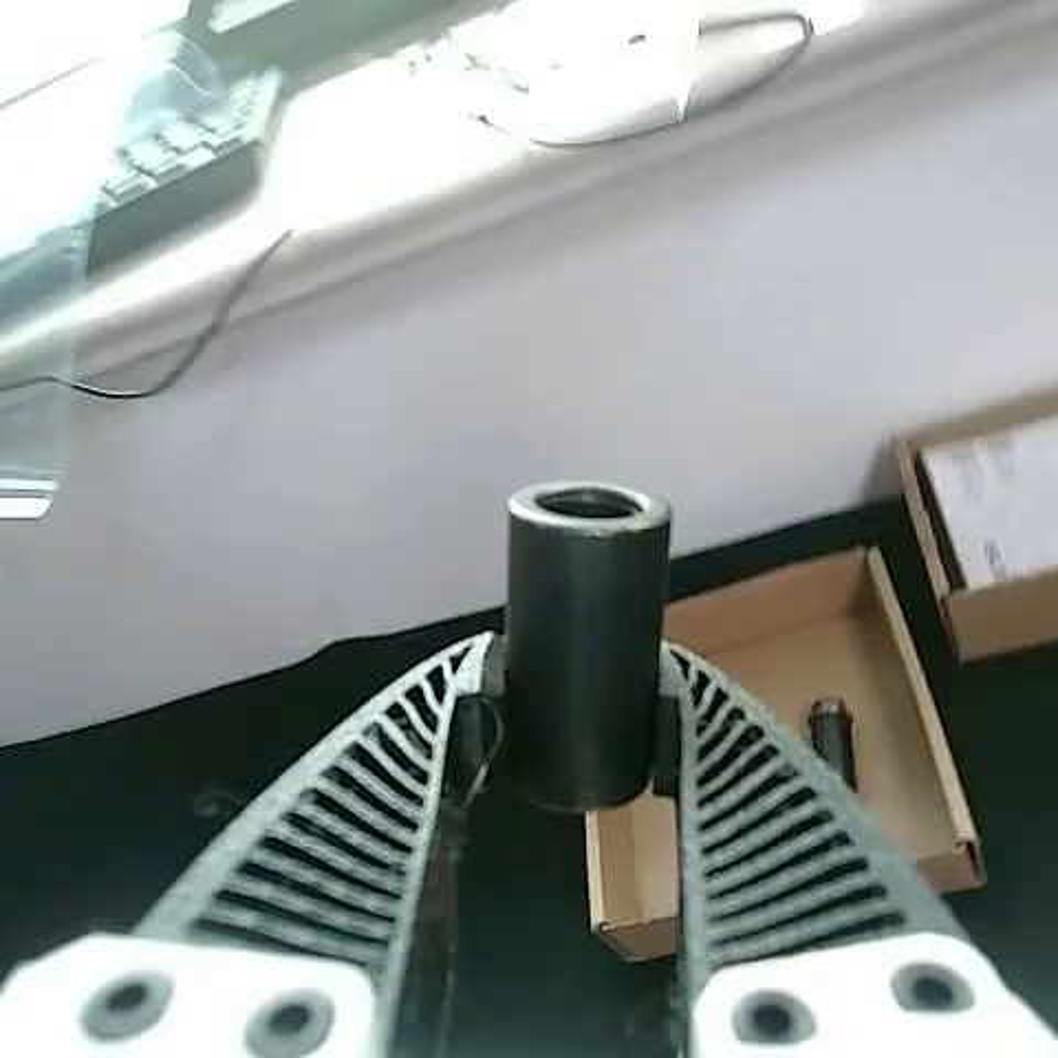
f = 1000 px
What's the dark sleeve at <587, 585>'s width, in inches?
0.8 in

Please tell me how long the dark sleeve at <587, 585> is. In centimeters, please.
4.3 cm

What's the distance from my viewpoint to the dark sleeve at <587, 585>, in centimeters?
11.9 cm

